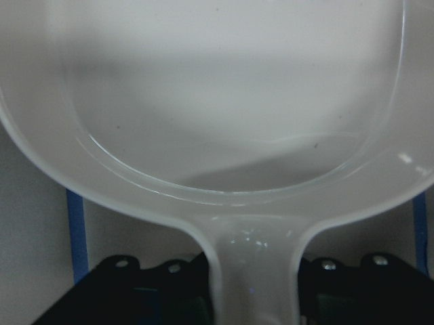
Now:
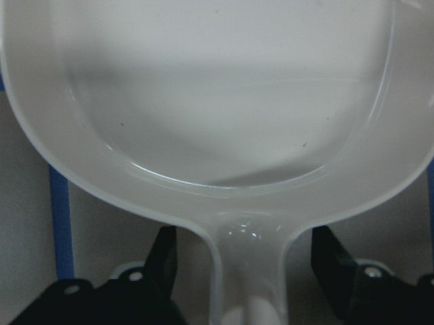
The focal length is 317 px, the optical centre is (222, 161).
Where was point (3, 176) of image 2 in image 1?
[25, 181]
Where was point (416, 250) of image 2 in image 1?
[401, 250]
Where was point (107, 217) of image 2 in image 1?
[117, 217]
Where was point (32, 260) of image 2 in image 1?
[51, 256]
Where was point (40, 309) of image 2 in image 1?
on the gripper
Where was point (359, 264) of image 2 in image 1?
on the gripper
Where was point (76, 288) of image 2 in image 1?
on the gripper
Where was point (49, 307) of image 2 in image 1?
on the gripper
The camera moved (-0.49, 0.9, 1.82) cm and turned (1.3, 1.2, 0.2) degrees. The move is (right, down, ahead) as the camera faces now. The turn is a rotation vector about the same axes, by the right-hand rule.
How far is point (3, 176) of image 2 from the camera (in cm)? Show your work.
Same point in image 1: (25, 181)
Lens distortion: small
Without the rotation = (25, 181) rotated by (-1.3, -1.2, -0.2) degrees = (15, 189)
Parallax in y = 189 - 176 = 13 px
Pixels from centre = 189 - 161 = 28 px
Depth = (focal length * move down - pixels from centre * move ahead) / parallax = (317 * 0.9 - 28 * 1.82) / 13 = (285.3 - 50.96) / 13 = 234.34 / 13 = 18.0 cm
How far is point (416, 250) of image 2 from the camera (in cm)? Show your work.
Same point in image 1: (401, 250)
Lens distortion: small
Without the rotation = (401, 250) rotated by (-1.3, -1.2, -0.2) degrees = (394, 256)
Parallax in x = 394 - 416 = -22 px
Pixels from centre = 394 - 222 = 172 px
Depth = (focal length * move right - pixels from centre * move ahead) / parallax = (317 * (-0.49) - 172 * 1.82) / (-22) = (-155.33 - 313.04) / (-22) = -468.37 / (-22) = 21.3 cm
